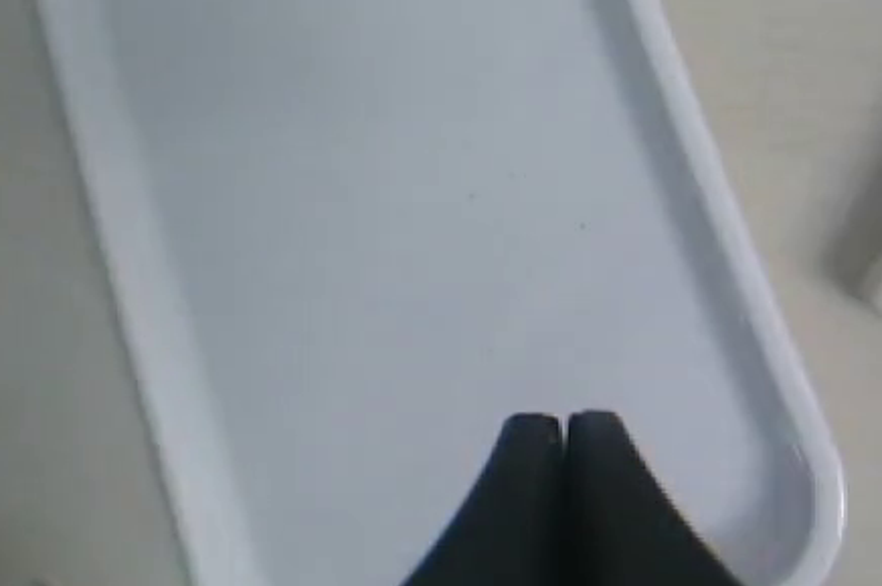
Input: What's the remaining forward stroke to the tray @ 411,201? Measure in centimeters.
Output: 15 cm or so.
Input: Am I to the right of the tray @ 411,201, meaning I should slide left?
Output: Yes.
